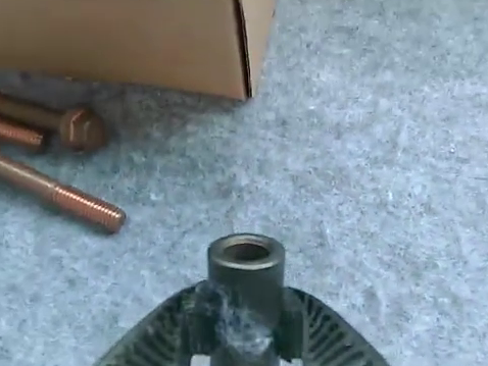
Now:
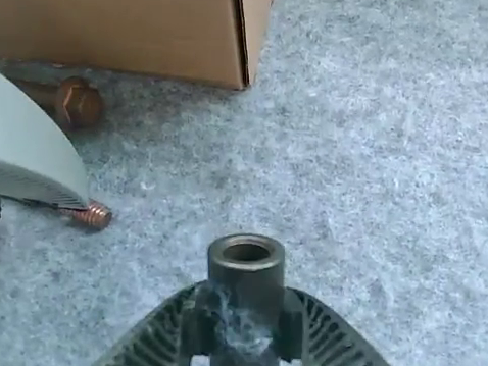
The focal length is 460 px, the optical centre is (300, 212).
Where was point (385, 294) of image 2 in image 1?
[378, 299]
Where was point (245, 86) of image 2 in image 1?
[248, 98]
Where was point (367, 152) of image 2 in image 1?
[362, 163]
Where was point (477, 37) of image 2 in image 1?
[471, 49]
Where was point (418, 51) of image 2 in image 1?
[413, 63]
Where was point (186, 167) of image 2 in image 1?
[192, 178]
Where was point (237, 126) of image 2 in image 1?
[240, 138]
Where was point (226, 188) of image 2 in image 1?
[230, 198]
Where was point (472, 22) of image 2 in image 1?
[466, 34]
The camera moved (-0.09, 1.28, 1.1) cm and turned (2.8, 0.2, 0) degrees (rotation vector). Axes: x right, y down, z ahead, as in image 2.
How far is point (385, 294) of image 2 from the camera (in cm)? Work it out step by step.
Same point in image 1: (378, 299)
Lens distortion: small
Without the rotation = (378, 299) rotated by (-2.8, -0.2, 0) degrees = (377, 322)
Disparity in y = 322 − 294 = 28 px
Pixels from centre = 322 − 212 = 110 px
Depth = (focal length × move down − pixels from centre × move ahead) ÷ disparity = (460 × 1.28 − 110 × 1.1) ÷ 28 = (588.8 − 121) ÷ 28 = 467.8 ÷ 28 = 16.7 cm
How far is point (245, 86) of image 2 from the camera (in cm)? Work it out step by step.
Same point in image 1: (248, 98)
Lens distortion: small
Without the rotation = (248, 98) rotated by (-2.8, -0.2, 0) degrees = (247, 122)
Disparity in y = 122 − 86 = 36 px
Pixels from centre = 122 − 212 = -90 px
Depth = (focal length × move down − pixels from centre × move ahead) ÷ disparity = (460 × 1.28 − (-90) × 1.1) ÷ 36 = (588.8 − (-99)) ÷ 36 = 687.8 ÷ 36 = 19.1 cm
